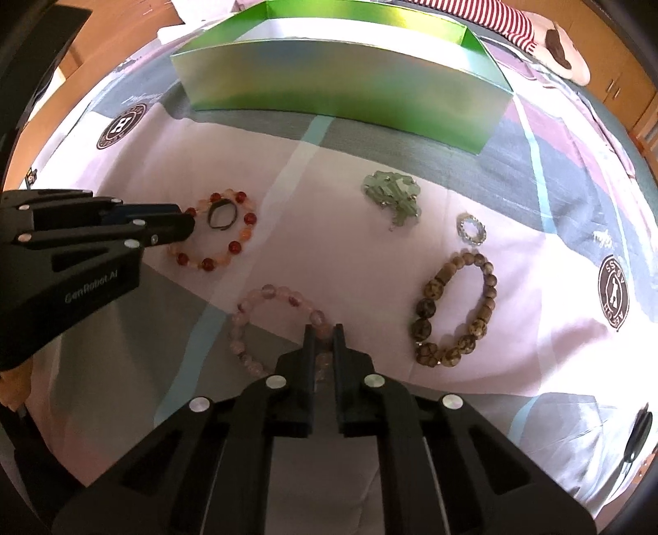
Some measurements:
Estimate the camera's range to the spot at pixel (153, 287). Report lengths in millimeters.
137 mm
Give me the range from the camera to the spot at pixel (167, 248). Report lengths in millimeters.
146 mm
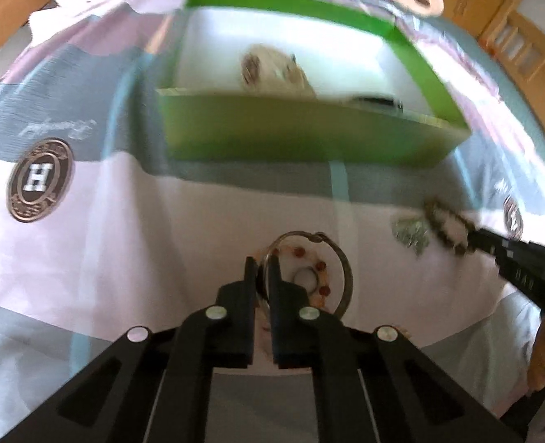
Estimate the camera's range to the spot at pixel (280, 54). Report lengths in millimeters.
221 mm
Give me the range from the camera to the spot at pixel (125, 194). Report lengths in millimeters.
156 mm
